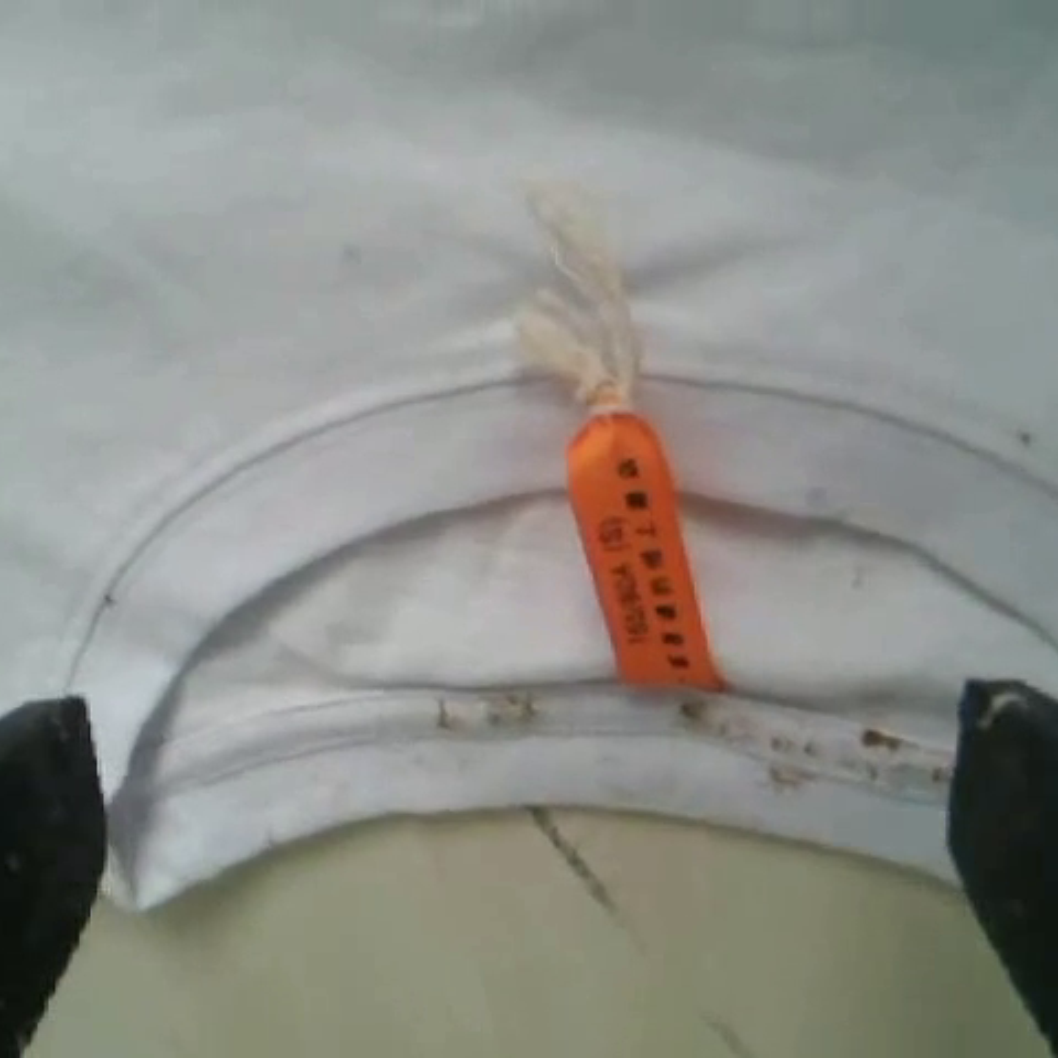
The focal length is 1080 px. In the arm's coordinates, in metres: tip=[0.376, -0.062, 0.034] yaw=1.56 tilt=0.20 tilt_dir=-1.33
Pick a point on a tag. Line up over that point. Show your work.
Tag: at (642, 552)
Going straight down, the gripper lands at: (580, 578)
Offset right in the image ≈ 0.010 m
Offset up in the image ≈ 0.011 m
Image right, in the arm's axes = (cos(yaw), sin(yaw)) = (cos(1.56), sin(1.56)) = (0.011, 1.000)
Image up, in the arm's axes = (-sin(yaw), cos(yaw)) = (-1.000, 0.011)
Move = offset right × image right + offset up × image up = 0.010 × (0.011, 1.000) + 0.011 × (-1.000, 0.011) = (-0.011, 0.010) m
Goal = tip + move = (0.376, -0.062) + (-0.011, 0.010) = (0.365, -0.052) m
Distance to move = √((-0.011)² + 0.010²) = 0.015 m
Already lined up (within 0.02 m)? 0.015 < 0.02, so yes
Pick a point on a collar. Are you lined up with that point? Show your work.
Collar: at (472, 774)
Going straight down, the gripper lands at: (580, 578)
Offset right in the image ≈ -0.017 m
Offset up in the image ≈ -0.038 m
Image right, in the arm's axes = (cos(yaw), sin(yaw)) = (cos(1.56), sin(1.56)) = (0.011, 1.000)
Image up, in the arm's axes = (-sin(yaw), cos(yaw)) = (-1.000, 0.011)
Move = offset right × image right + offset up × image up = -0.017 × (0.011, 1.000) + (-0.038) × (-1.000, 0.011) = (0.038, -0.017) m
Goal = tip + move = (0.376, -0.062) + (0.038, -0.017) = (0.414, -0.079) m
Distance to move = √(0.038² + (-0.017)²) = 0.042 m
Lined up (within 0.02 m)? 0.042 ≥ 0.02, so no
